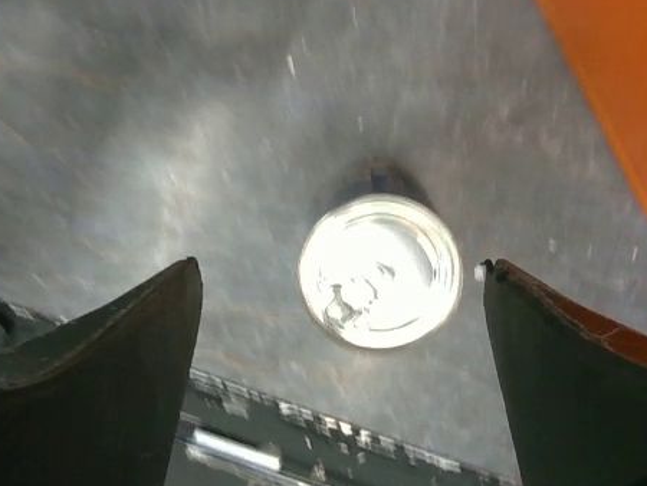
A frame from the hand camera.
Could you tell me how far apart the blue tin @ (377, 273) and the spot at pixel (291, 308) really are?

138 millimeters

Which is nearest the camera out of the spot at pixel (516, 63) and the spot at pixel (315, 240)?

The spot at pixel (315, 240)

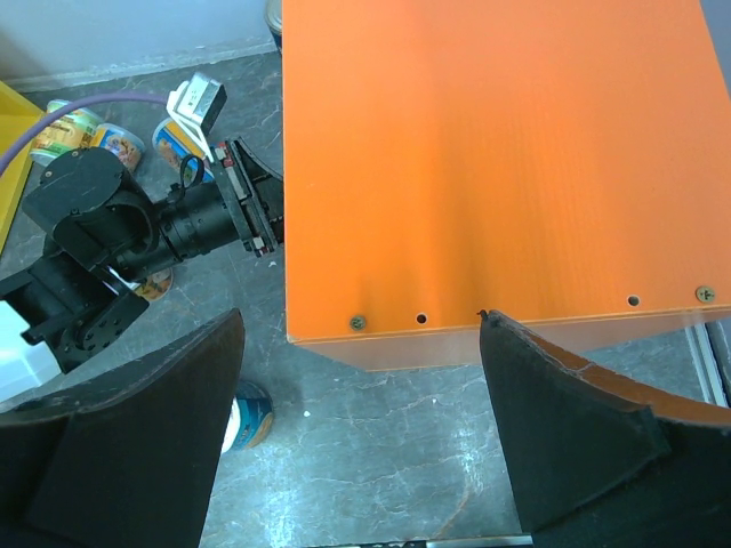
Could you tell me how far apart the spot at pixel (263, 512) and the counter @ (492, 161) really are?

493 millimeters

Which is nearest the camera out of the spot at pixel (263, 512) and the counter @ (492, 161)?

The counter @ (492, 161)

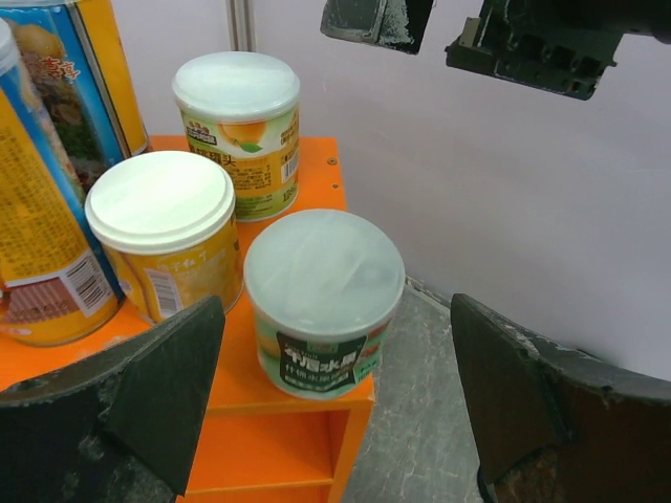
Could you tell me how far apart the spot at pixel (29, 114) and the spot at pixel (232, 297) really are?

123 millimeters

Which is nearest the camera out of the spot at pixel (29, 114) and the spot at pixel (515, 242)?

The spot at pixel (29, 114)

